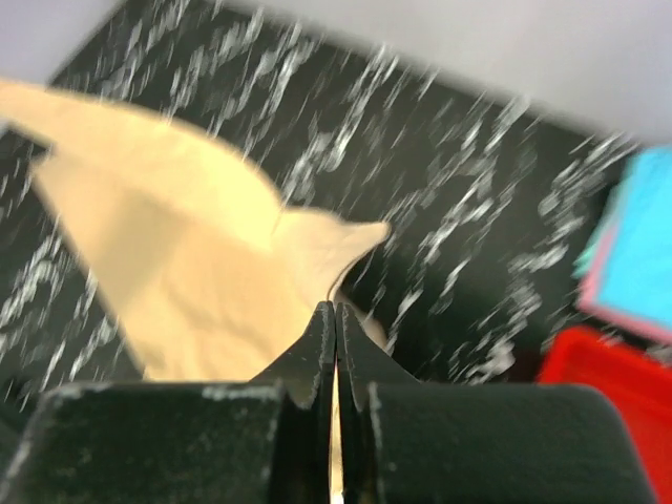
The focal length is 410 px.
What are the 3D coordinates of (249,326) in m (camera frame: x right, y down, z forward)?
(-0.117, 0.089, 0.529)

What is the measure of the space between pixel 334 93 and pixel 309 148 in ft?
0.341

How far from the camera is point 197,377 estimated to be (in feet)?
1.684

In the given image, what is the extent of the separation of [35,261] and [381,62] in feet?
1.974

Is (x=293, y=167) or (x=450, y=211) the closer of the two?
(x=450, y=211)

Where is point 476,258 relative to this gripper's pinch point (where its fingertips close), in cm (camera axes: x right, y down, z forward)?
(17.7, -1.6, 38.1)

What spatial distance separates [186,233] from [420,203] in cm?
33.1

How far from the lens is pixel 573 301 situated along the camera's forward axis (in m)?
0.500

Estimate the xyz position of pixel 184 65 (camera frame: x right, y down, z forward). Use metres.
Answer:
(-0.263, -0.322, 0.687)

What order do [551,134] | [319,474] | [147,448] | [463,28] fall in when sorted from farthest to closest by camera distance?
[551,134], [463,28], [319,474], [147,448]

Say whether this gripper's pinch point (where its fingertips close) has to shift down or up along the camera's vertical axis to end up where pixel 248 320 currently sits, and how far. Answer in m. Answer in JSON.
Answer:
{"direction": "down", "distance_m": 0.063}

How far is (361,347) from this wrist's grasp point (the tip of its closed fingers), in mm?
49

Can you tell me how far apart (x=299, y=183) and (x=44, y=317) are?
399mm

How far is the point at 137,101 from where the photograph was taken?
671mm

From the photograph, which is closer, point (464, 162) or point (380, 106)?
point (464, 162)

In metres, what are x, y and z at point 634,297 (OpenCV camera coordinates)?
(0.325, 0.045, 0.449)

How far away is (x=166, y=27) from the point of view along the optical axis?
0.721m

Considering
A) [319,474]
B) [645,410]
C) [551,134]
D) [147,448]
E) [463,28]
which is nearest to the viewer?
[147,448]

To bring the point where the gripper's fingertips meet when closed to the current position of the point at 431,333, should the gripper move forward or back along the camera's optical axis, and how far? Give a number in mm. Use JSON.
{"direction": "forward", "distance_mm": 356}

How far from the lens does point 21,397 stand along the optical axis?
527mm

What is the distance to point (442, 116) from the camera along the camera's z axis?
0.605 m

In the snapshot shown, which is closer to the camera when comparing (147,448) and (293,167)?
(147,448)

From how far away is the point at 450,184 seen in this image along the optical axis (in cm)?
56.8

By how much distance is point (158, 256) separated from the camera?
57.4 centimetres

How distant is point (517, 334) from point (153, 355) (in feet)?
1.500

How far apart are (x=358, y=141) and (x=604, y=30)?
1.046 ft

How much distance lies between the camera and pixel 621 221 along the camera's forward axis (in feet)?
1.577
